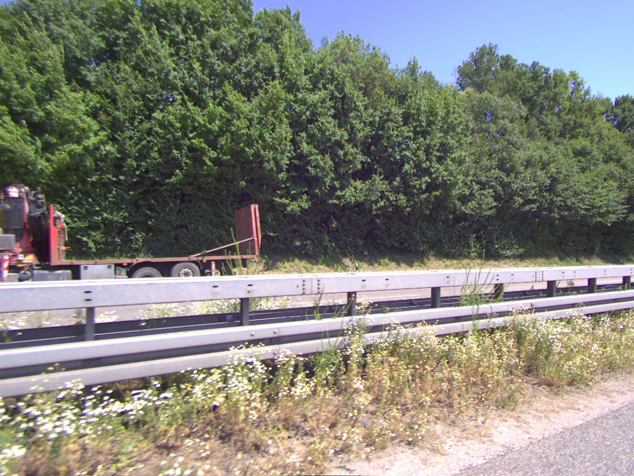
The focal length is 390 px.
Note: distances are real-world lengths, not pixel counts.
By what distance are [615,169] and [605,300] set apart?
160 ft

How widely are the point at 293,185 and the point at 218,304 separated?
22576 millimetres

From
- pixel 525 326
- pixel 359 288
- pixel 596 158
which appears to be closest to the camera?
pixel 359 288

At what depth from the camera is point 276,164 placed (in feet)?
85.9

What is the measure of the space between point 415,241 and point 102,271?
85.0 feet

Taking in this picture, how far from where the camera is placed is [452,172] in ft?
101

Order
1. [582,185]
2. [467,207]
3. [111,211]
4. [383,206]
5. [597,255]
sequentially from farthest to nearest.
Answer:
[597,255]
[582,185]
[467,207]
[383,206]
[111,211]

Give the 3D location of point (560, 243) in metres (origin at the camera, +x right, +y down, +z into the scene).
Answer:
(28.84, 0.61, 45.31)

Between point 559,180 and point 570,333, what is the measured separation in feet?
140

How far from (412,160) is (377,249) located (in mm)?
7508

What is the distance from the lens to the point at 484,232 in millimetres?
37710

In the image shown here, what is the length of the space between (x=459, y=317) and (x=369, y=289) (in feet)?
4.53

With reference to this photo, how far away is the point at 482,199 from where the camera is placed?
34320 mm

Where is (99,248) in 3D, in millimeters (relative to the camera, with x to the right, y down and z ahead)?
(-7976, 393, 14572)

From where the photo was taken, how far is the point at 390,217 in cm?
3196

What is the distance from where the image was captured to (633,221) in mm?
47453

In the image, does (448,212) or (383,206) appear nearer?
(383,206)

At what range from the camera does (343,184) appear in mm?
28142

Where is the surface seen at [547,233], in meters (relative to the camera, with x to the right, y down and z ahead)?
(26.02, -0.55, 43.15)

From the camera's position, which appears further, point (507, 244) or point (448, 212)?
point (507, 244)

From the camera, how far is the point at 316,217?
3074 centimetres

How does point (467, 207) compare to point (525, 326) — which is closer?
point (525, 326)

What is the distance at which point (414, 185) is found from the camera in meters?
30.8
